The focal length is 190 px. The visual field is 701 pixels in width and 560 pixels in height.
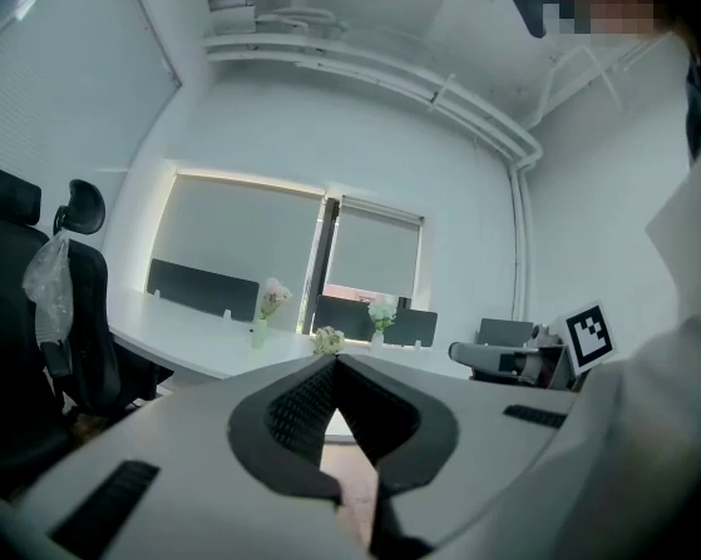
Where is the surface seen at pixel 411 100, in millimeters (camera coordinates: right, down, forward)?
(622, -1665, 1311)

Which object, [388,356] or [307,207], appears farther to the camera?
[307,207]

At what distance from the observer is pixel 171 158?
89.4 centimetres

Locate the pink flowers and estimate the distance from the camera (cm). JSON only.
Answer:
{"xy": [270, 297], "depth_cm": 71.6}

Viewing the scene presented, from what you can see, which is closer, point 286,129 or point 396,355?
point 396,355

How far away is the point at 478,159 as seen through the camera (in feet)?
4.99

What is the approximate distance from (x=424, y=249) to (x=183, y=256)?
1815 mm

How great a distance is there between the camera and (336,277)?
4.371ft

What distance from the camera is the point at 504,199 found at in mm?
1584

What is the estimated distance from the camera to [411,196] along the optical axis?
130.2cm

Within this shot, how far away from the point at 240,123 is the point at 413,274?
182.6 cm

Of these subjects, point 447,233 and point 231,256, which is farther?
point 447,233

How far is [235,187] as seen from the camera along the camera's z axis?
45.29 inches

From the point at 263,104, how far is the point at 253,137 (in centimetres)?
38.3

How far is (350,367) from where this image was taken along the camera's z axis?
0.10 meters

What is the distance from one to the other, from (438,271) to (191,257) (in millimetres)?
1785

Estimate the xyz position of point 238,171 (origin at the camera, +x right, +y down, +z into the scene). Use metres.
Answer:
(-0.780, -0.765, 1.070)

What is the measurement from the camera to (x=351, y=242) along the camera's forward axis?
1366 mm
